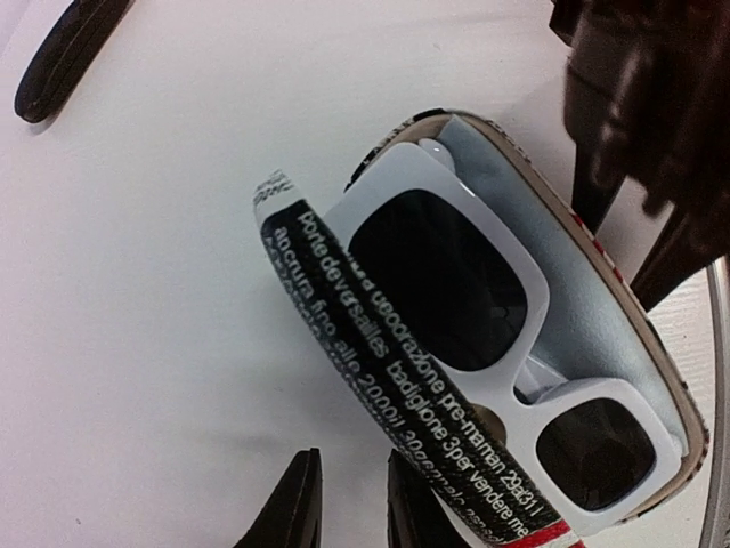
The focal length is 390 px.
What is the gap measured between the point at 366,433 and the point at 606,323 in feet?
0.308

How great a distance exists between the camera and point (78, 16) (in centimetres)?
22.5

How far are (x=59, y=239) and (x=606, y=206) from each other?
292 mm

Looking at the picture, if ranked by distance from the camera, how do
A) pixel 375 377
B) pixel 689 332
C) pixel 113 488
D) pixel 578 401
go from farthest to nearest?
pixel 113 488 > pixel 689 332 > pixel 578 401 > pixel 375 377

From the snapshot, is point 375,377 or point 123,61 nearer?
point 375,377

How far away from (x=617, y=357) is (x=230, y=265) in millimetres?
154

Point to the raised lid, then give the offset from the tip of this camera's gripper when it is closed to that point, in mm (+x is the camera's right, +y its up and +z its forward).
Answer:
(342, 343), offset (-2, 40, -30)

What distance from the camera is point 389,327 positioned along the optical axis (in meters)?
0.062

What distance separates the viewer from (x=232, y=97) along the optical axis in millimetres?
192

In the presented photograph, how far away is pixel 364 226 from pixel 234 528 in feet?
0.478

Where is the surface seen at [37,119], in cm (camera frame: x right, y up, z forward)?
(-26.4, 12.3, 23.2)

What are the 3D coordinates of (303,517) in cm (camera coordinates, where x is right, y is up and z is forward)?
(-1.1, -5.2, 7.0)

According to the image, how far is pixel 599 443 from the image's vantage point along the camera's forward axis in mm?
92

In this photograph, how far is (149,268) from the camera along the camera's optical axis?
181mm

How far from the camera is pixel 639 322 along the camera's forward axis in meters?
0.090

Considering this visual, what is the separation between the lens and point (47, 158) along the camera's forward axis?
0.770 ft

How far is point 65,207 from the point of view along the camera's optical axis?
21.3 centimetres

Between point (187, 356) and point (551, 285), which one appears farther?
point (187, 356)
